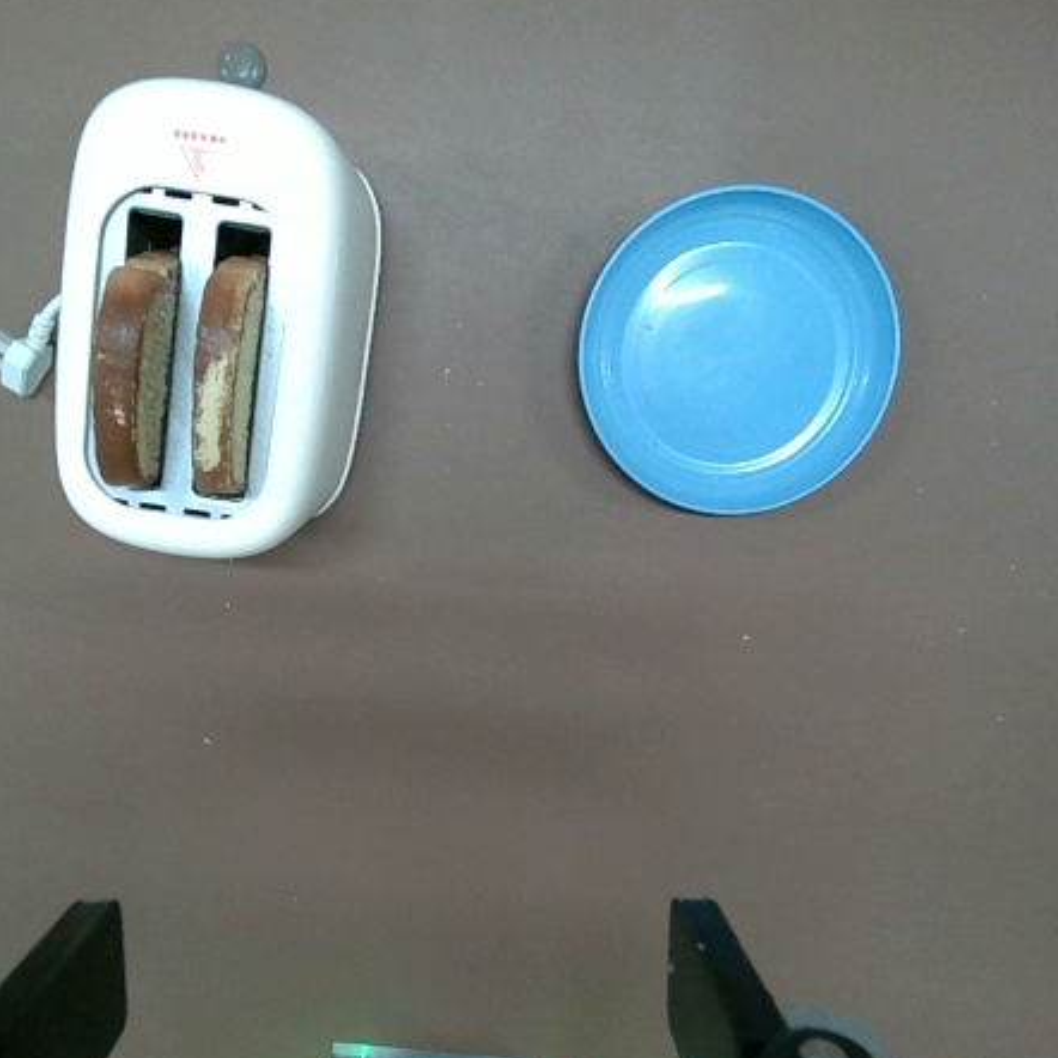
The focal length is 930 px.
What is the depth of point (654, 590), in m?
0.62
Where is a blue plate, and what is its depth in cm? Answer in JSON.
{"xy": [740, 348], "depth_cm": 58.1}
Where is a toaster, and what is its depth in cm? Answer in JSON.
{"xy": [202, 168], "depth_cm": 41.7}
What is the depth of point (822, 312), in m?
0.57
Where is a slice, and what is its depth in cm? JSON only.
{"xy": [140, 312], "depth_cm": 39.0}
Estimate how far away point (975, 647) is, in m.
0.63
